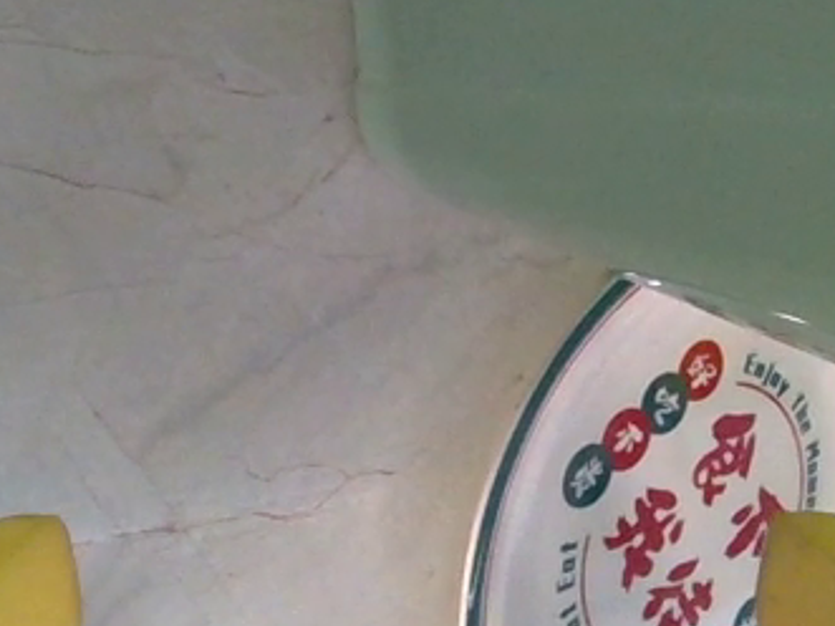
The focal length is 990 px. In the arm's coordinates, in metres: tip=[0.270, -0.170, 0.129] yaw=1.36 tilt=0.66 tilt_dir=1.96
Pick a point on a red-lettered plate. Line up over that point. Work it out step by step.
Red-lettered plate: at (679, 427)
Spot straight below the gripper: (98, 334)
Error right in the picture: about 0.152 m
Error up in the picture: about -0.046 m
Picture right, in the arm's axes = (cos(yaw), sin(yaw)) = (cos(1.36), sin(1.36)) = (0.209, 0.978)
Picture up, in the arm's axes = (-sin(yaw), cos(yaw)) = (-0.978, 0.209)
Move = error right * picture right + error up * picture up = 0.152 * (0.209, 0.978) + (-0.046) * (-0.978, 0.209) = (0.077, 0.139) m
New position = tip + move = (0.270, -0.170) + (0.077, 0.139) = (0.347, -0.031) m
Distance to move = sqrt(0.077^2 + 0.139^2) = 0.159 m
Already lined up (within 0.02 m)? 0.159 >= 0.02, so no
